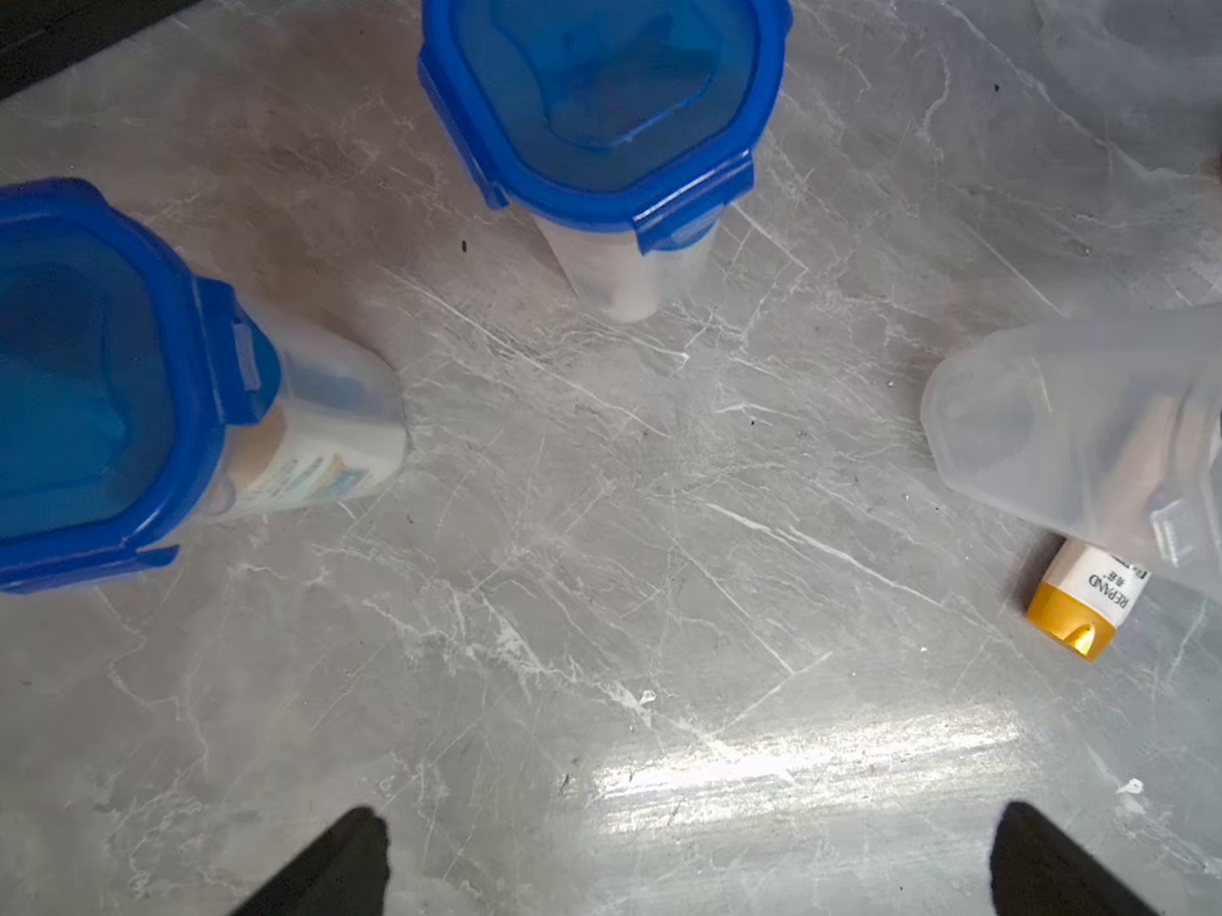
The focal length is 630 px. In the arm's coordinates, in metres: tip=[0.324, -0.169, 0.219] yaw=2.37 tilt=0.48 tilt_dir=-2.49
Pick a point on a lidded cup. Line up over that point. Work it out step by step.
Lidded cup: at (20, 383)
Going straight down, the gripper lands at: (659, 601)
Offset right in the image: about -0.149 m
Offset up in the image: about 0.073 m
Image right, in the arm's axes = (cos(yaw), sin(yaw)) = (cos(2.37), sin(2.37)) = (-0.717, 0.697)
Image up, in the arm's axes = (-sin(yaw), cos(yaw)) = (-0.697, -0.717)
Move = offset right * image right + offset up * image up = -0.149 * (-0.717, 0.697) + 0.073 * (-0.697, -0.717) = (0.056, -0.156) m
Goal = tip + move = (0.324, -0.169) + (0.056, -0.156) = (0.380, -0.325) m
Length of the move = sqrt(0.056^2 + (-0.156)^2) = 0.166 m
Lined up before moving (within 0.02 m)? 0.166 >= 0.02, so no
